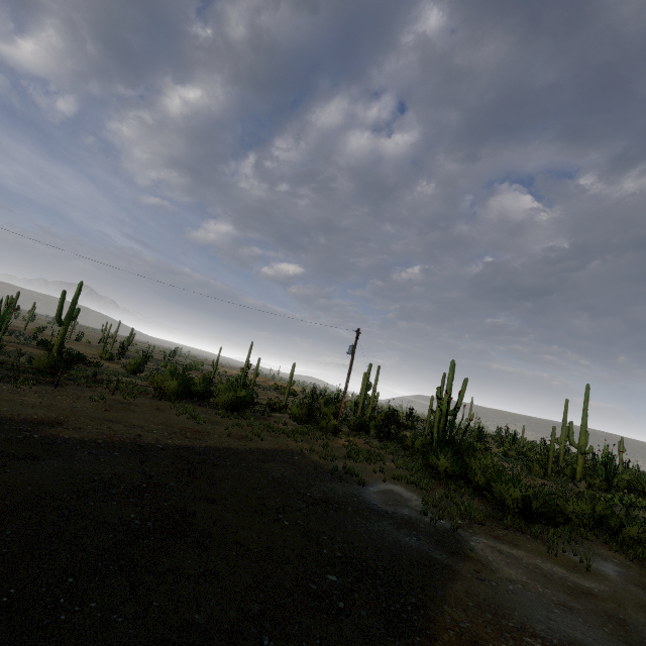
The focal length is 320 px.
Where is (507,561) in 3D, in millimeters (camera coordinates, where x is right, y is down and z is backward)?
(5209, 6750, -9133)

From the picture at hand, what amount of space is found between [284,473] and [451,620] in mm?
6922

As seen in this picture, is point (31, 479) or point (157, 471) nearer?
point (31, 479)

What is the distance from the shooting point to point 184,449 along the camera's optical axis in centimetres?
1139

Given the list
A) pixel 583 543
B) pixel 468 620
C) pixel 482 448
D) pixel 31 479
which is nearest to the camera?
pixel 468 620

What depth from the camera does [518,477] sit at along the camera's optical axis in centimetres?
1324

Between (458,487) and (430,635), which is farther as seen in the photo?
(458,487)

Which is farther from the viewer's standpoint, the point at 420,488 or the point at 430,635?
the point at 420,488

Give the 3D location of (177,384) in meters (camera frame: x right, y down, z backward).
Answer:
(-8.92, 3.73, -19.75)

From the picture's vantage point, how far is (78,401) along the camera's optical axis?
1448 centimetres

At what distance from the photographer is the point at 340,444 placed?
20906mm

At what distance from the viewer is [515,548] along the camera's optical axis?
10.4 metres

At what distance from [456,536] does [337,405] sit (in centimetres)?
5044

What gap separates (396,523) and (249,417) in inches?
520

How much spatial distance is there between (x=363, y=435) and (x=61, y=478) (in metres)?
21.2

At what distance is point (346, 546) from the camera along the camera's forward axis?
293 inches

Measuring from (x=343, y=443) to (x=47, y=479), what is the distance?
51.9 ft

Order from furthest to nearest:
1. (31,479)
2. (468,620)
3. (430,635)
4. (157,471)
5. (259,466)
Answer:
(259,466), (157,471), (31,479), (468,620), (430,635)

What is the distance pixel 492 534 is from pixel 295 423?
1510 cm

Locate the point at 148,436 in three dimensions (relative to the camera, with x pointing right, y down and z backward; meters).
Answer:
(-6.43, 4.19, -11.93)

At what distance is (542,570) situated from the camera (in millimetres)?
9141

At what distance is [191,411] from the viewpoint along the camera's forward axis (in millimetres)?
17594

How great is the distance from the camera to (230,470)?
10.4m
